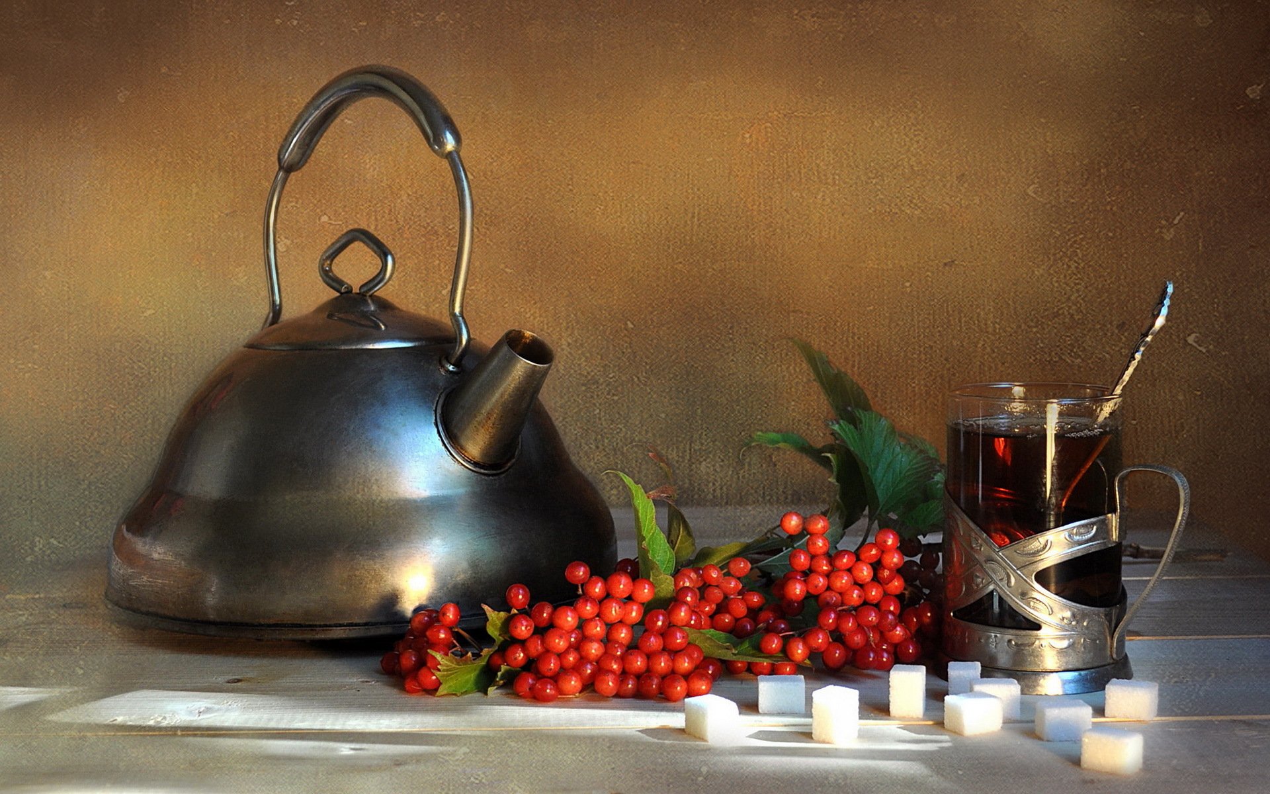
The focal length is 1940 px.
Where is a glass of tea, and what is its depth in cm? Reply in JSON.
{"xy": [1036, 479], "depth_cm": 75.3}
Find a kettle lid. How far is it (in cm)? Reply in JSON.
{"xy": [352, 328], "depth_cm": 85.5}
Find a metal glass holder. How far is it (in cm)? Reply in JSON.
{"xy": [1061, 620], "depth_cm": 75.9}
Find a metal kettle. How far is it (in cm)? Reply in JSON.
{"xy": [360, 452], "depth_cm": 81.3}
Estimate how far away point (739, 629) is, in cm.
81.2
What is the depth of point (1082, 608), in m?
0.76
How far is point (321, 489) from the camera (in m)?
0.81
